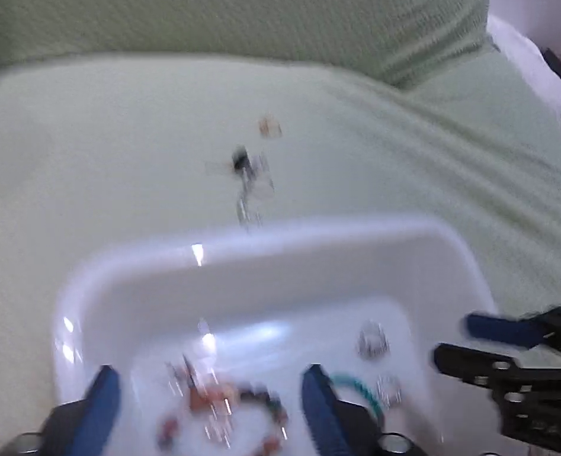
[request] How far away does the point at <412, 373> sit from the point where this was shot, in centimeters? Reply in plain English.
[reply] Measured from the camera, the point at <412, 373> is 27.3 cm away.
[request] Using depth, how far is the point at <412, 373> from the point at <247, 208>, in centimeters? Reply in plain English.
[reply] The point at <412, 373> and the point at <247, 208> are 19.4 cm apart.
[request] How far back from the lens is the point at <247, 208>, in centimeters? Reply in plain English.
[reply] Along the camera's viewing axis, the point at <247, 208> is 30.0 cm out.
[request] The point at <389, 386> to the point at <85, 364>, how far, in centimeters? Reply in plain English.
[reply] Measured in 3D, the distance from the point at <389, 386> to the point at <85, 364> is 22.1 cm.
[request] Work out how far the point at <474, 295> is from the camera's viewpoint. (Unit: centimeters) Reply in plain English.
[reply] The camera is separated from the point at <474, 295> by 26.1 cm.
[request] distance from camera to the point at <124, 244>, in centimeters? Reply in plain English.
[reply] Relative to the camera, the point at <124, 244> sits at a depth of 24.3 cm.
